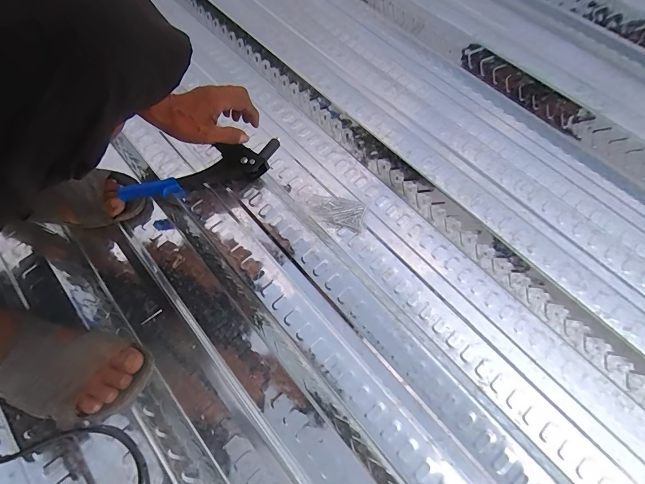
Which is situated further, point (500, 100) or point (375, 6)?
point (375, 6)

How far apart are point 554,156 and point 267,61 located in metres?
0.600

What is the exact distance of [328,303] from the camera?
47.5 centimetres

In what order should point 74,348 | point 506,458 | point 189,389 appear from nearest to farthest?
1. point 506,458
2. point 74,348
3. point 189,389

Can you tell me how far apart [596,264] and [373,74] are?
0.493 metres

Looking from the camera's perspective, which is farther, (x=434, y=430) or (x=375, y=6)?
(x=375, y=6)

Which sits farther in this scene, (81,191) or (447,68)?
(447,68)

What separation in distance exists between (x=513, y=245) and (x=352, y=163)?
0.991 feet

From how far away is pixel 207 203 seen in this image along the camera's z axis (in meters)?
0.550

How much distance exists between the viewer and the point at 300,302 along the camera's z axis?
47.3 centimetres

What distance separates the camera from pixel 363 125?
61.2 cm

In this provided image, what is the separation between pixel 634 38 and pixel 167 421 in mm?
1177

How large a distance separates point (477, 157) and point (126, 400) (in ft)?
2.072

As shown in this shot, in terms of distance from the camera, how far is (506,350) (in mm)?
487

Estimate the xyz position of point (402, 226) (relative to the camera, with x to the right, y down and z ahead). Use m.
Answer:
(0.135, -0.027, 0.572)

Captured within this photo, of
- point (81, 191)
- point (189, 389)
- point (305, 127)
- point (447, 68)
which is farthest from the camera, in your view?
point (447, 68)

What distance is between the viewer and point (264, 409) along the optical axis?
18.32 inches

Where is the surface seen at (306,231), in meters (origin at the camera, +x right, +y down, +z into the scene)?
(-0.024, -0.015, 0.516)

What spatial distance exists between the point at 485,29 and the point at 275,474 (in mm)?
875

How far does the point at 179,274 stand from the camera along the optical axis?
0.549m

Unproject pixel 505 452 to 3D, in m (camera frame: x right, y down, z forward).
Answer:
(0.213, 0.245, 0.394)

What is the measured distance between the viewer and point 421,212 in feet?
1.895

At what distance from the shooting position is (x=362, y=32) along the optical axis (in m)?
0.776
